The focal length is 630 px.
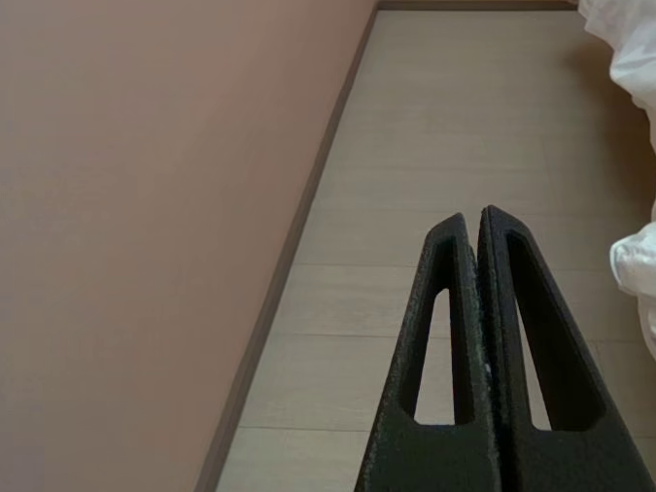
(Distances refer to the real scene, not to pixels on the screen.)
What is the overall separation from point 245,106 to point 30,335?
58.4cm

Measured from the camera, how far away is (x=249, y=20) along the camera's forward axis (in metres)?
1.037

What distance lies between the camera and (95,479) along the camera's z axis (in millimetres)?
605

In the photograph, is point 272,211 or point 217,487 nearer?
point 217,487

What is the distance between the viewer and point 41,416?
0.530 meters

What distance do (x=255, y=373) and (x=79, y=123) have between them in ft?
1.838

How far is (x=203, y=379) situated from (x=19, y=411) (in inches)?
14.42

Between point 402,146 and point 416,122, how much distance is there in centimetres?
15.7

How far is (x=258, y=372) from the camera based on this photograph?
3.422 feet

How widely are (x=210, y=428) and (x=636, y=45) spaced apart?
33.45 inches

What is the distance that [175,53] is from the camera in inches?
30.41

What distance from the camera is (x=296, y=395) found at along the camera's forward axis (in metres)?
0.992

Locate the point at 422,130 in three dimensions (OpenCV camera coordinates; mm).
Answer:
(260, -313, 1718)

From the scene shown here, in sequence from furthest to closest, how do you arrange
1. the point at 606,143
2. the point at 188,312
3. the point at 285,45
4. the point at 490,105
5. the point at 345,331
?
the point at 490,105 > the point at 606,143 > the point at 285,45 > the point at 345,331 > the point at 188,312

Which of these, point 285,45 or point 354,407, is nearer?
point 354,407

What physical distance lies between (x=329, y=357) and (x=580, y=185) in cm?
75.8

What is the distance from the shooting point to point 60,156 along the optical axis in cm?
55.8

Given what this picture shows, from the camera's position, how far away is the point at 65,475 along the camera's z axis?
0.561 metres

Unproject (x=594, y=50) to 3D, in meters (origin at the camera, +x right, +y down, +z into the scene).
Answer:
(0.931, -0.688, 2.127)

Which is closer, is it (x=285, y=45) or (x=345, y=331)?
(x=345, y=331)

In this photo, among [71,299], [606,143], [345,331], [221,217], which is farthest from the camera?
[606,143]

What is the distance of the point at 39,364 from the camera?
52.7cm

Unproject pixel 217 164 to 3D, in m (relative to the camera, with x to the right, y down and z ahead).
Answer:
(-0.148, -0.111, 0.907)
